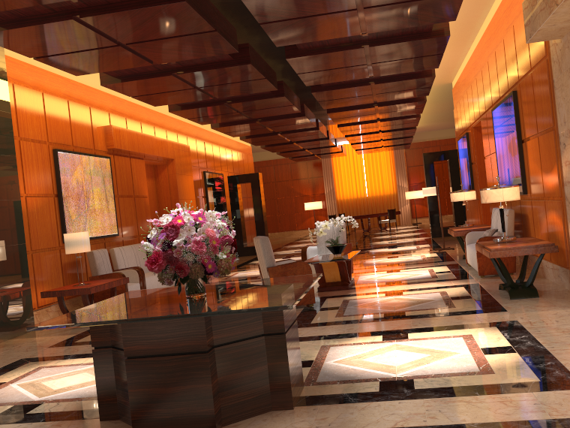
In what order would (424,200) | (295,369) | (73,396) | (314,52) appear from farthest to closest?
(424,200)
(314,52)
(73,396)
(295,369)

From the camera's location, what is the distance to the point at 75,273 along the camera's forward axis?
415 inches

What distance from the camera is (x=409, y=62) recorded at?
1003 centimetres

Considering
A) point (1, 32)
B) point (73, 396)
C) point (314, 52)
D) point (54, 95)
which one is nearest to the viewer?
point (73, 396)

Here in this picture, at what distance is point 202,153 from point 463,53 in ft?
25.3

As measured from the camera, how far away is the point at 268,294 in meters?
4.24

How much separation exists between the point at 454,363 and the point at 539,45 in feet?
14.6

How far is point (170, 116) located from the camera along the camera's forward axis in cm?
1616

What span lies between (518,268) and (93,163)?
7214 mm

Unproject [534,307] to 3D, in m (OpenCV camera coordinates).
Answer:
(2.57, 0.96, 6.83)

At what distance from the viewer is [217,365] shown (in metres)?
4.04

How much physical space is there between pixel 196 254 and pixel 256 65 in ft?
18.5

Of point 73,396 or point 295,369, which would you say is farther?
point 73,396

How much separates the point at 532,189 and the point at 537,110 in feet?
4.10

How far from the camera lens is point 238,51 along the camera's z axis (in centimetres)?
825

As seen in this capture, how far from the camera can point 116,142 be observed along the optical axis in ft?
40.4

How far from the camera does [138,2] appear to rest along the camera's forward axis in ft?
20.4

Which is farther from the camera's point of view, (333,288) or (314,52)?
(333,288)

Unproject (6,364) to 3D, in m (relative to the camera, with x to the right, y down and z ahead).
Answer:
(-2.86, 1.55, 6.84)

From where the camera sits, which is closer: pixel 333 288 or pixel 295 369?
pixel 295 369

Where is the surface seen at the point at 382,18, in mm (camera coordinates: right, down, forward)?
(1093, -2181, 7421)

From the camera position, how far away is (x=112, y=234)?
39.2 ft

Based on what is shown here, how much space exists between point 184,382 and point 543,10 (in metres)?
4.69
